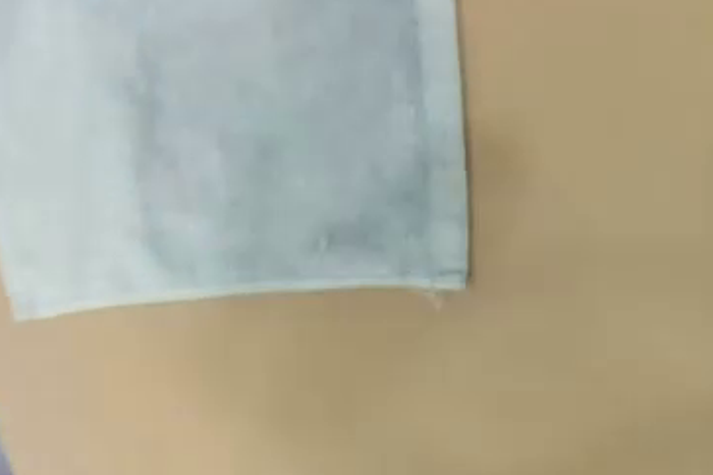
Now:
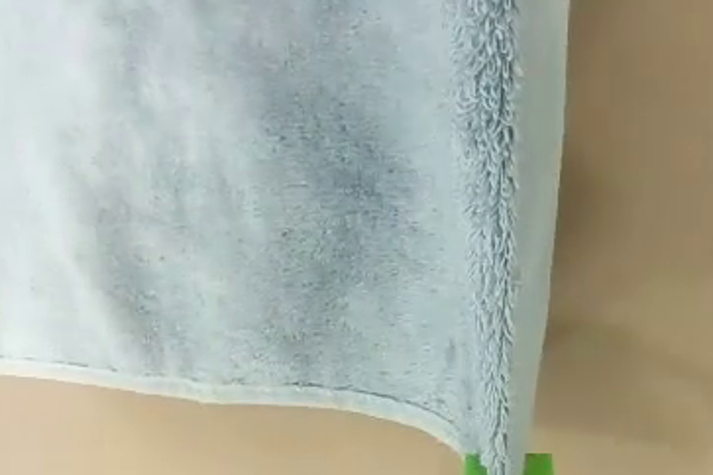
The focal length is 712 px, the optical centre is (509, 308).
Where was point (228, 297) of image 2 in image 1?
[214, 241]
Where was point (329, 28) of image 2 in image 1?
[248, 100]
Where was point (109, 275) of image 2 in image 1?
[148, 239]
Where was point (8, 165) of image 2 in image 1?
[81, 184]
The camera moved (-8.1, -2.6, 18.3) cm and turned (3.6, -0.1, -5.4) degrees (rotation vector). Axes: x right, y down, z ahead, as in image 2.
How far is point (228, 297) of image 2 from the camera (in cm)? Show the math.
Match in image 1: (214, 241)
Lens distortion: too large to triangulate
Depth by eye ≈ 20.7 cm
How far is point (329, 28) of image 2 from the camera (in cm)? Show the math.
Match in image 1: (248, 100)
Lens distortion: too large to triangulate
Depth by eye ≈ 17.5 cm
